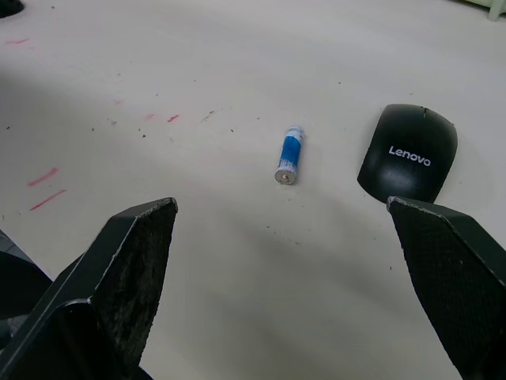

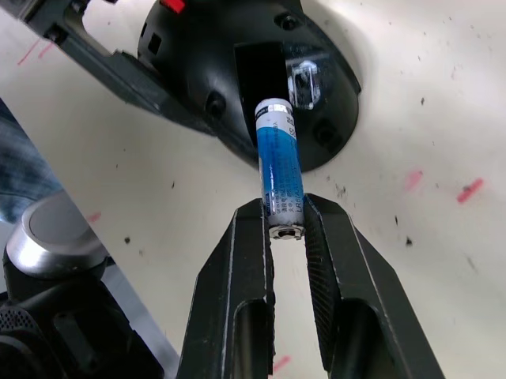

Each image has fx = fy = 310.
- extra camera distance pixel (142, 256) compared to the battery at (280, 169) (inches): 2.2
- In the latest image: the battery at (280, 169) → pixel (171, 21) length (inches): 3.4
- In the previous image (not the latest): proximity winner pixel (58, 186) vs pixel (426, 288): pixel (426, 288)
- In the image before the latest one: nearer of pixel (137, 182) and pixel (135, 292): pixel (135, 292)
